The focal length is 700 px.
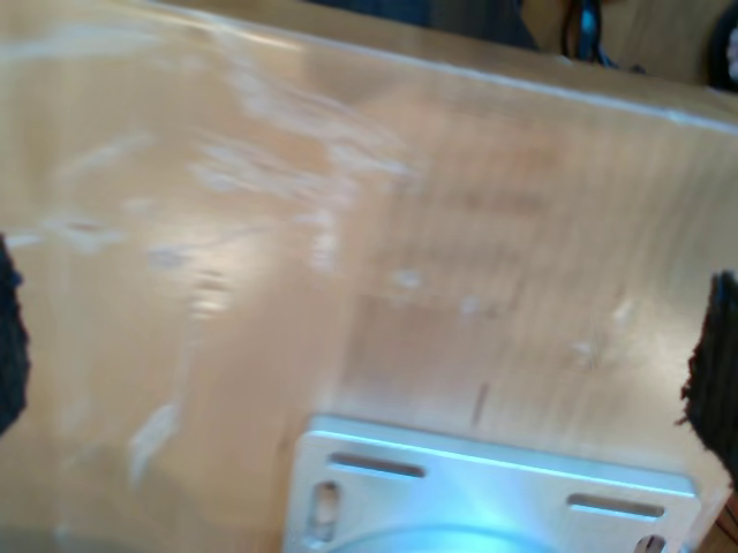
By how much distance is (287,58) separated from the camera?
175mm

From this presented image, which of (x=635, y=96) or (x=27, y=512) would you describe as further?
(x=27, y=512)

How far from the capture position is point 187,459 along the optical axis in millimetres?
233

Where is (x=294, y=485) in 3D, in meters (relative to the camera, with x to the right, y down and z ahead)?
(-0.027, 0.069, 0.229)

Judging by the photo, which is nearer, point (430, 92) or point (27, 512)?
point (430, 92)

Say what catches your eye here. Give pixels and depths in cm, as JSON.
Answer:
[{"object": "metal bracket", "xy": [484, 485], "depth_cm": 22.4}]

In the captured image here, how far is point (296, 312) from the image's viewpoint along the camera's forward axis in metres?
0.207

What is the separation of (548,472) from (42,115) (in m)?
0.179

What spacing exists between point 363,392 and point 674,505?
10.6 cm

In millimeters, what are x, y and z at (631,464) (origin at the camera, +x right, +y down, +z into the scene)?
(81, 61, 226)

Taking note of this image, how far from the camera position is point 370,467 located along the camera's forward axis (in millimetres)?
222

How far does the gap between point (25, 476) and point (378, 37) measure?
0.187 m

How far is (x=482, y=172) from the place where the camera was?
186mm

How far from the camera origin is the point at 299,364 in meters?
0.214

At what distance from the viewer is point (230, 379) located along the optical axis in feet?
0.716

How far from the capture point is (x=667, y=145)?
0.180 metres

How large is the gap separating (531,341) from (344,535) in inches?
3.64
